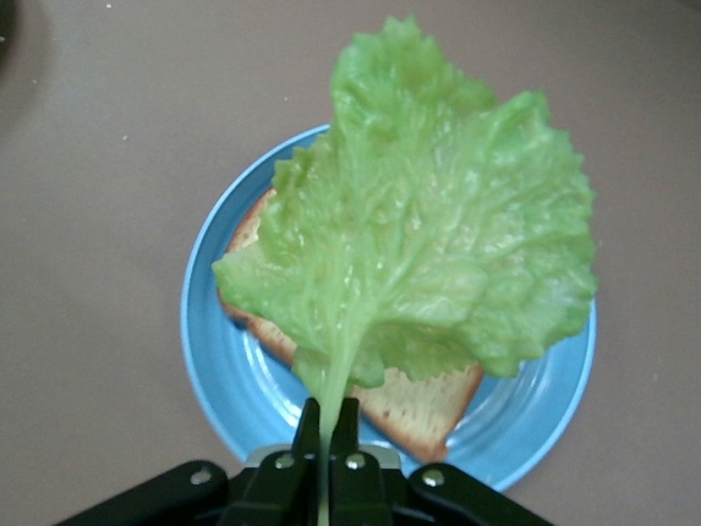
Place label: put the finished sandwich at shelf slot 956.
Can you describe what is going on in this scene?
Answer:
A black gripper is holding a green lettuce leaf over a slice of bread. The bread sits on a blue plate, which rests on a plain brownish-grey surface.
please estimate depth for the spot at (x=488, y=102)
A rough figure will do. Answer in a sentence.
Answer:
The range from the camera to the spot at (x=488, y=102) is 144 millimetres.
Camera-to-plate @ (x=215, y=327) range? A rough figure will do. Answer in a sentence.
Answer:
Measured from the camera, the plate @ (x=215, y=327) is 242 millimetres away.
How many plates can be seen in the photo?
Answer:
There is one plate.
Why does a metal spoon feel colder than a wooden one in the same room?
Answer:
Metal conducts heat away from your hand faster than wood does.
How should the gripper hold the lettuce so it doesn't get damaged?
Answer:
Gently, by the stem end.
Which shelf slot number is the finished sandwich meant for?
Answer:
The finished sandwich is meant for shelf slot 956.
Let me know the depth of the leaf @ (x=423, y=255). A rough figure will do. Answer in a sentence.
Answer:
The leaf @ (x=423, y=255) sits 144 millimetres from the camera.
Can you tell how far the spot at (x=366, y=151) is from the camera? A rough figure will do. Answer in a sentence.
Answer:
Seen from the camera, the spot at (x=366, y=151) lies at a depth of 140 millimetres.
